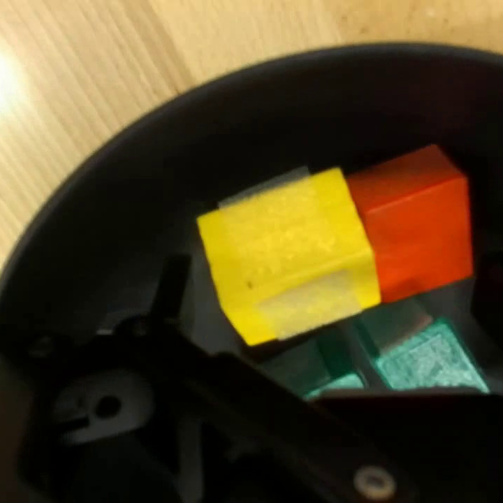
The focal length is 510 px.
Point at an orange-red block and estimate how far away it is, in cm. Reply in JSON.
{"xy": [409, 193], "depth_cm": 14.1}
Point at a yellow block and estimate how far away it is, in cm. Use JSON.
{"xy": [284, 238], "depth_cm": 13.7}
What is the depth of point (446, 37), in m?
0.156
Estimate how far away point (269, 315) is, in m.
0.138
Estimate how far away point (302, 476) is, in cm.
7.1
